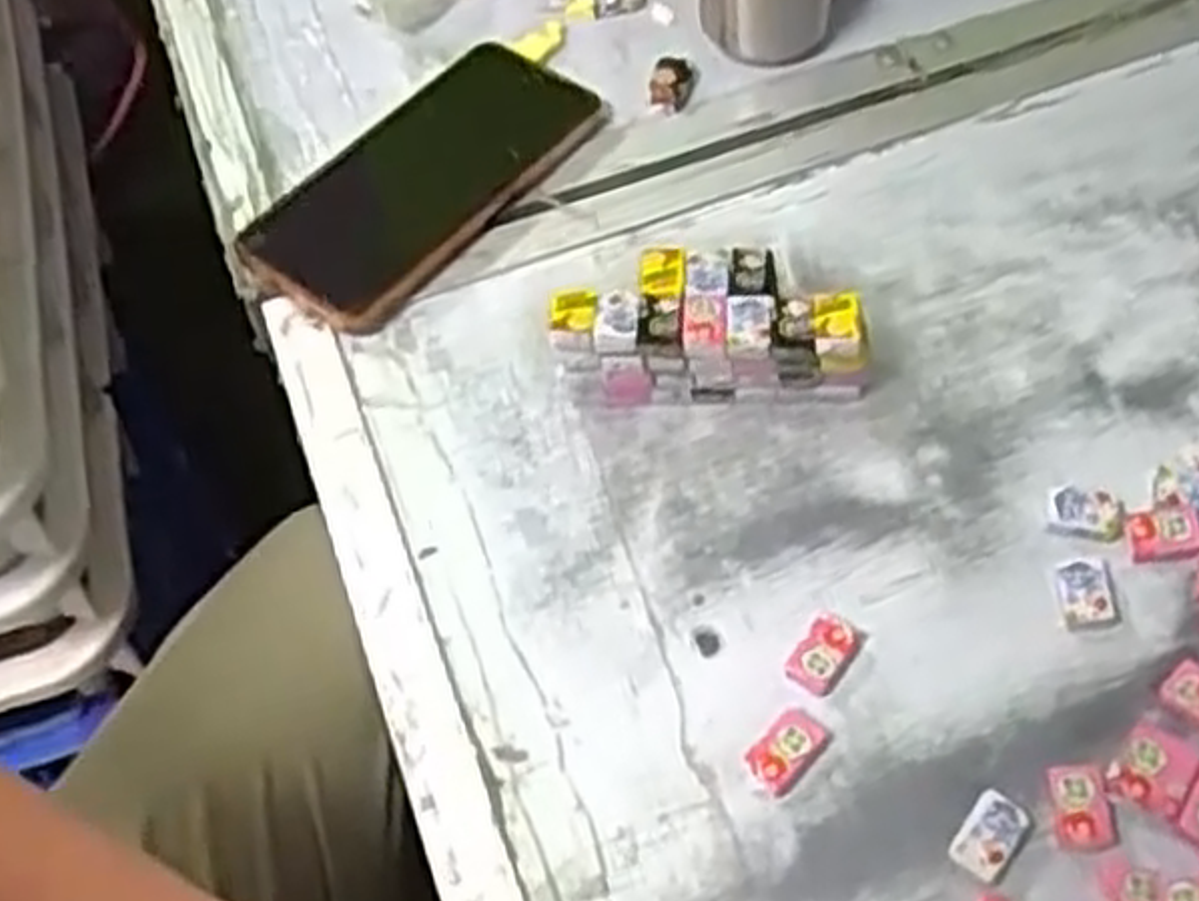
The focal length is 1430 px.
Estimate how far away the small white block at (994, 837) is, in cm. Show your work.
Edges: (1013, 800), (968, 874)
Real size parallel to the image plane ≈ 2.8 cm
Size in pixels = √((1013 - 968)² + (874 - 800)²) = 87 px
Depth = focal length · real size / size in pixels = 1430 · 2.8 / 87 = 46.0 cm
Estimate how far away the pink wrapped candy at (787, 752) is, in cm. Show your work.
Edges: (816, 718), (755, 788)
Real size parallel to the image plane ≈ 3.1 cm
Size in pixels = √((816 - 755)² + (788 - 718)²) = 93 px
Depth = focal length · real size / size in pixels = 1430 · 3.1 / 93 = 47.7 cm
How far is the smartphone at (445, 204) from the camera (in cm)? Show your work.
Edges: (291, 299), (555, 71)
Real size parallel to the image plane ≈ 15.5 cm
Size in pixels = √((555 - 291)² + (299 - 71)²) = 349 px
Depth = focal length · real size / size in pixels = 1430 · 15.5 / 349 = 63.5 cm
